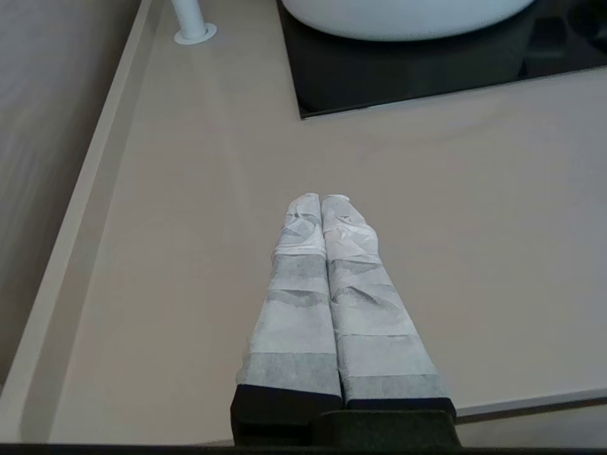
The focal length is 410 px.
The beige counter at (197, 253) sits 12.0 in from the camera.
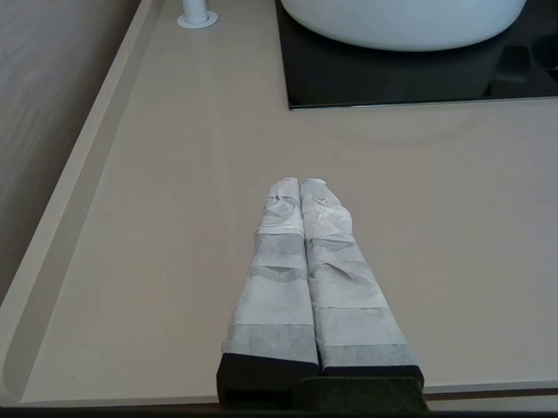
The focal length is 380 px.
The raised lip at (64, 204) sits 11.0 in from the camera.
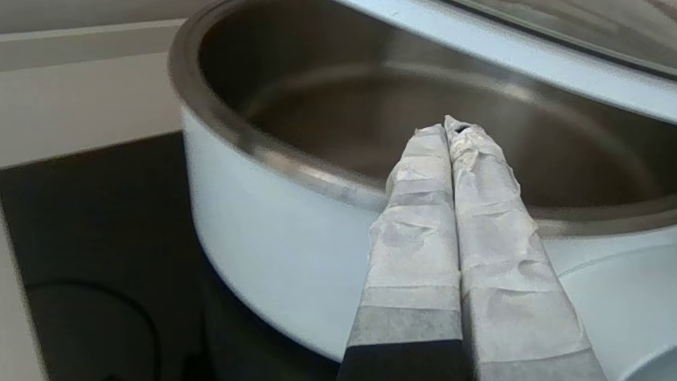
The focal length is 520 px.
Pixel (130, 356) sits 10.0 in from the camera.
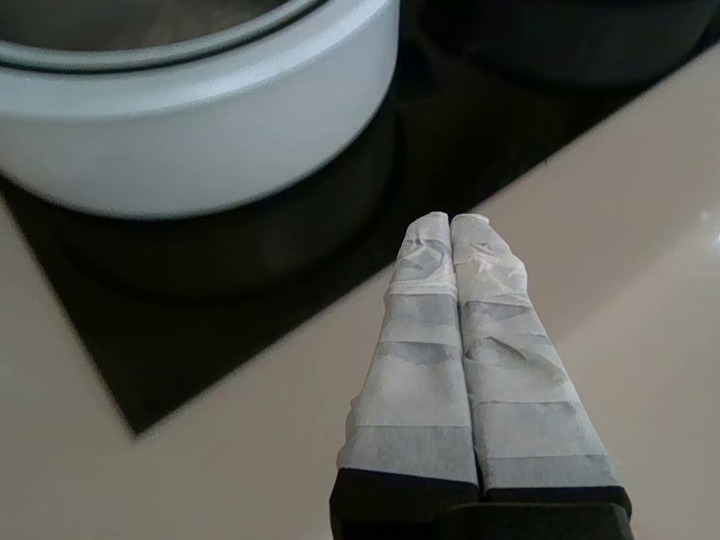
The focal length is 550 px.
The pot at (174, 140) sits 12.0 in from the camera.
